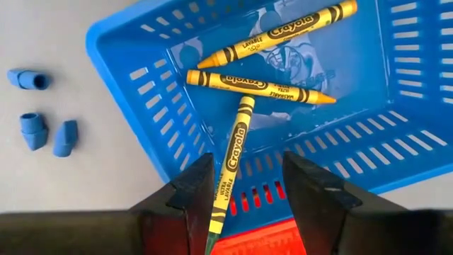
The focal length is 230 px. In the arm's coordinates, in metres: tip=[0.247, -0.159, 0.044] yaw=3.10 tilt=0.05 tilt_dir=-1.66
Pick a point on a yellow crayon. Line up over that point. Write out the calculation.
Yellow crayon: pixel (233, 159)
Spot straight below the gripper: (244, 150)
Error right in the image ≈ -0.006 m
Error up in the image ≈ -0.004 m
Image right, in the arm's axes = (cos(yaw), sin(yaw)) = (cos(3.10), sin(3.10)) = (-0.999, 0.042)
Image up, in the arm's axes = (-sin(yaw), cos(yaw)) = (-0.042, -0.999)
Move = error right × image right + error up × image up = -0.006 × (-0.999, 0.042) + (-0.004) × (-0.042, -0.999) = (0.006, 0.004) m
Target = tip + move = (0.247, -0.159) + (0.006, 0.004) = (0.253, -0.155) m
Distance to move = √(0.006² + 0.004²) = 0.007 m
Lined up to begin with (within 0.02 m)? 0.007 < 0.02, so yes
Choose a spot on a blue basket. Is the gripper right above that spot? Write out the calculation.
Blue basket: pixel (396, 106)
Spot straight below the gripper: (244, 150)
Error right in the image ≈ 0.099 m
Error up in the image ≈ 0.018 m
Image right, in the arm's axes = (cos(yaw), sin(yaw)) = (cos(3.10), sin(3.10)) = (-0.999, 0.042)
Image up, in the arm's axes = (-sin(yaw), cos(yaw)) = (-0.042, -0.999)
Move = error right × image right + error up × image up = 0.099 × (-0.999, 0.042) + 0.018 × (-0.042, -0.999) = (-0.100, -0.014) m
Target = tip + move = (0.247, -0.159) + (-0.100, -0.014) = (0.147, -0.173) m
Distance to move = √((-0.100)² + (-0.014)²) = 0.101 m
Lined up (within 0.02 m)? 0.101 ≥ 0.02, so no
